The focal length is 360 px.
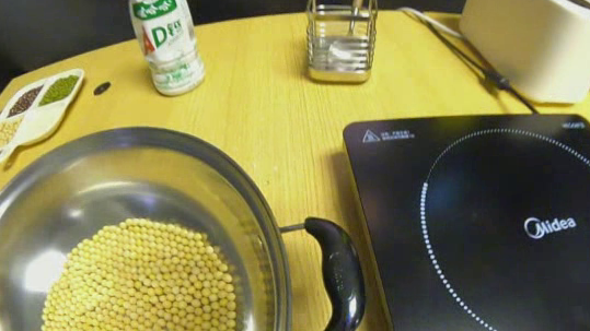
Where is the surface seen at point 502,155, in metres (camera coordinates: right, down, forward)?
(0.152, -0.012, 0.227)

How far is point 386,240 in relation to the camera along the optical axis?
0.20 metres

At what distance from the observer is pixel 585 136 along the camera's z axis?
23.1 cm

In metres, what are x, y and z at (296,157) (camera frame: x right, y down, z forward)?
(0.001, -0.008, 0.327)

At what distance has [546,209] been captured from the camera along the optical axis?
19.1 cm

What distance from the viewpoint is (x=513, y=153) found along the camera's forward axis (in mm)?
227

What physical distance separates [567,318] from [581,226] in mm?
77

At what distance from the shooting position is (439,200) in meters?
0.21

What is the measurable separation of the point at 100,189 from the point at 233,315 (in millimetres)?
163

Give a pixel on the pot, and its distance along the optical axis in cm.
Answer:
[112,298], 22.4 cm

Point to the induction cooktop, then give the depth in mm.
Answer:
(528,244), 177 mm

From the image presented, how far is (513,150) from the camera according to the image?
22.9cm

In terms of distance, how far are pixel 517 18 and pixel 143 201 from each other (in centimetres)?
45.4

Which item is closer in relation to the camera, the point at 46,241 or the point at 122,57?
the point at 46,241

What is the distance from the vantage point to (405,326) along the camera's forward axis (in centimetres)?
15.9

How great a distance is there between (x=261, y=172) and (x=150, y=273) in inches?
5.56

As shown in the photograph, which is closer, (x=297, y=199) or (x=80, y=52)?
(x=297, y=199)

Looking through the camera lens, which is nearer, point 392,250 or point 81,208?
point 392,250

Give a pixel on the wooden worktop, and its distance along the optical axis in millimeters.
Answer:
[265,102], 390 millimeters

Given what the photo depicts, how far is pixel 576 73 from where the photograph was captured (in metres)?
0.29
